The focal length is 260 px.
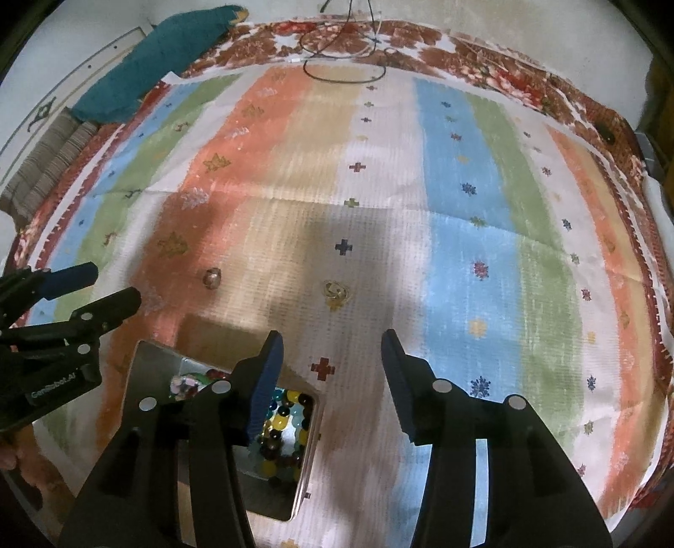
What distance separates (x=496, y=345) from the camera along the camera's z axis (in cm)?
20.6

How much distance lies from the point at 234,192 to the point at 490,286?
0.302 meters

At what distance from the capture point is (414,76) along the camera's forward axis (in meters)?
0.421

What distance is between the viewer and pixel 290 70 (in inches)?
16.62

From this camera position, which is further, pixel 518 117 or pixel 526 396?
pixel 518 117

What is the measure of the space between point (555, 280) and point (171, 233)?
18.20 inches

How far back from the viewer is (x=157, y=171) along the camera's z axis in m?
0.306

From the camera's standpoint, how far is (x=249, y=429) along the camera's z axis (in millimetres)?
66

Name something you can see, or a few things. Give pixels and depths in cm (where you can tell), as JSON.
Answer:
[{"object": "metal tin", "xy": [145, 363], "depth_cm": 15.1}, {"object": "small ring", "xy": [212, 277]}]

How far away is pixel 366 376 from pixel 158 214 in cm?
30.6

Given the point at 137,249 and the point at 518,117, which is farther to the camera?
the point at 518,117

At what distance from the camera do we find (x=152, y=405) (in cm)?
6.1

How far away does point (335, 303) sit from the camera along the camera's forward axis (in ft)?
0.745

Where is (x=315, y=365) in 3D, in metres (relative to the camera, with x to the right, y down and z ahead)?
(-0.017, 0.074, 0.207)

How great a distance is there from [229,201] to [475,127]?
40.7 centimetres

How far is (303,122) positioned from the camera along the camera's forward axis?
33.6 cm

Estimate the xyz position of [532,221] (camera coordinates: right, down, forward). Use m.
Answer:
(0.260, -0.072, 0.265)

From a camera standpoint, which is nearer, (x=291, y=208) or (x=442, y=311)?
(x=442, y=311)
